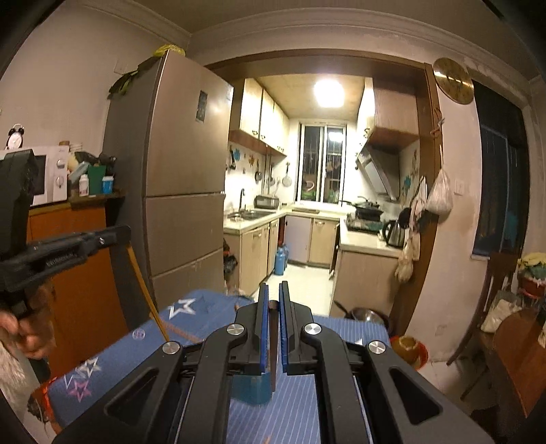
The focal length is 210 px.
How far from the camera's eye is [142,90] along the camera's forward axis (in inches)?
27.36

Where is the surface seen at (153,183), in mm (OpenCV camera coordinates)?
(-498, -207, 764)

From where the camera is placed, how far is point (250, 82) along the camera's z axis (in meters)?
1.744

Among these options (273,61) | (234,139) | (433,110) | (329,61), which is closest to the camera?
(433,110)

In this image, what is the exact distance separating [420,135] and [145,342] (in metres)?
1.874

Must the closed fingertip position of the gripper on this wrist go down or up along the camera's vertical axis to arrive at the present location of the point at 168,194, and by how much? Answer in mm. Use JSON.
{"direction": "up", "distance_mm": 210}

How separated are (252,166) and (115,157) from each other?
234.3cm

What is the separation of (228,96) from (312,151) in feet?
8.167

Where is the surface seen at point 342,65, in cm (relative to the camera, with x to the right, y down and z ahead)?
(49.3, -117.5, 106.2)

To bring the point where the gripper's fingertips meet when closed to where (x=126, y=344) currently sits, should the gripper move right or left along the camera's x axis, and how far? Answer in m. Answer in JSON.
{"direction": "left", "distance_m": 0.437}

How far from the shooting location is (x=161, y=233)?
2.799 feet

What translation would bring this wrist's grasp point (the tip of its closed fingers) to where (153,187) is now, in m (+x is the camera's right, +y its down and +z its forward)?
(-0.502, -0.226, 0.640)

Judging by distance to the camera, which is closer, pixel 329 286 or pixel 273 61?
pixel 273 61

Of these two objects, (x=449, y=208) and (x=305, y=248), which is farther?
(x=305, y=248)

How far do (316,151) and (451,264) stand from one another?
2838mm

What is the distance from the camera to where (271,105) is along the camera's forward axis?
2.321 meters

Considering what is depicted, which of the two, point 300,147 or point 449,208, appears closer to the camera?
point 449,208

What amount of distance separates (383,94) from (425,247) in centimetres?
113.3

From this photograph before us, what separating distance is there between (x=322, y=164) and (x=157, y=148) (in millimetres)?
3010

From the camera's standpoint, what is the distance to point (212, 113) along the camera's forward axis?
3.277 ft

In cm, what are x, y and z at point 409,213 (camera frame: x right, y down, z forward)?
(89.3, -12.2, 115.6)

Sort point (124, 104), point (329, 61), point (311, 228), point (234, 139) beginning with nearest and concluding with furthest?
point (124, 104), point (329, 61), point (234, 139), point (311, 228)

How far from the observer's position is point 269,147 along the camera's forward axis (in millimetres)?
2586

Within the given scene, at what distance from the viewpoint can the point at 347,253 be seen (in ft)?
4.833

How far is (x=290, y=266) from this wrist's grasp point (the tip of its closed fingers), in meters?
3.057

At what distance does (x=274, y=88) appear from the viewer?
2.080 m

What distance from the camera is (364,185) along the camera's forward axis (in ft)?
9.872
